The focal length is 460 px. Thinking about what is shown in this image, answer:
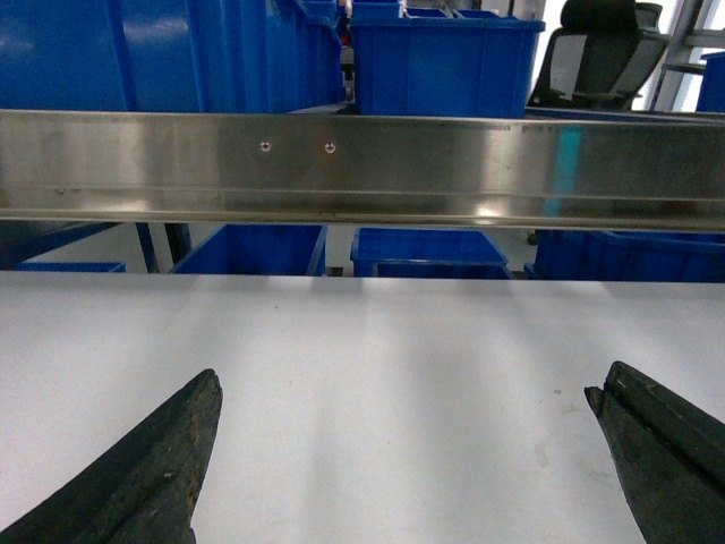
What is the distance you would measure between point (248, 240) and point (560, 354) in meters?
1.164

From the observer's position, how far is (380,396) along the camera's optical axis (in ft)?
1.202

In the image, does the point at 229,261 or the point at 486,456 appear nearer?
the point at 486,456

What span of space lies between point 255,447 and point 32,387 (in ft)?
0.658

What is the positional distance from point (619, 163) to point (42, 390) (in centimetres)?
52.9

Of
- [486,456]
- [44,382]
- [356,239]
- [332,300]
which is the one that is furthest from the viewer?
[356,239]

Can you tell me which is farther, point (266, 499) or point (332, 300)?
point (332, 300)

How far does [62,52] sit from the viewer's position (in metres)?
0.379

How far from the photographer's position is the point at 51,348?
0.407m

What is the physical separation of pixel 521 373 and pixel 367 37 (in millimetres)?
677

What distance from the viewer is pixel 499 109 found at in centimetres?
85.8

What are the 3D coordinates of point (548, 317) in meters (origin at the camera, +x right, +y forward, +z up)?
(0.178, 0.464, -0.036)

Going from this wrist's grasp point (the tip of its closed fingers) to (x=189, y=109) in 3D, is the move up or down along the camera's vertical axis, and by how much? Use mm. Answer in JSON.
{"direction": "up", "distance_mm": 173}

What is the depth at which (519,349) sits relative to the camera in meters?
0.421

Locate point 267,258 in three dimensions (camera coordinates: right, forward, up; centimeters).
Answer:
(-33.1, 144.8, 7.3)

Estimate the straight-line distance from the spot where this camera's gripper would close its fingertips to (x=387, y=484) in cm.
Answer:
22.7

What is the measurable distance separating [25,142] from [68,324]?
0.168 meters

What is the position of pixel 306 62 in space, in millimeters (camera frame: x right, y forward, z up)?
(-110, 755, 363)

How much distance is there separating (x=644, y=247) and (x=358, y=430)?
2.160 feet

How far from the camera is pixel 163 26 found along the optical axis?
0.371 m

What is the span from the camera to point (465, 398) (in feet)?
1.202

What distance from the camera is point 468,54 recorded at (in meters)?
0.825

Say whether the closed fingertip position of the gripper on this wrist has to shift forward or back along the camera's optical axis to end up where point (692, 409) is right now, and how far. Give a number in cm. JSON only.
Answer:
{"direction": "back", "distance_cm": 1.9}

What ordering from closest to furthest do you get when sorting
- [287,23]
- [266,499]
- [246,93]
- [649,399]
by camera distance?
[649,399]
[266,499]
[246,93]
[287,23]

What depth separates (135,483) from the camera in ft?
0.224

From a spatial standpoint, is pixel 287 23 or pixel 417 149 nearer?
pixel 417 149

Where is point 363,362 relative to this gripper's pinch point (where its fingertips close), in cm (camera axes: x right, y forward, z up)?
(-1.7, 30.0, -4.7)
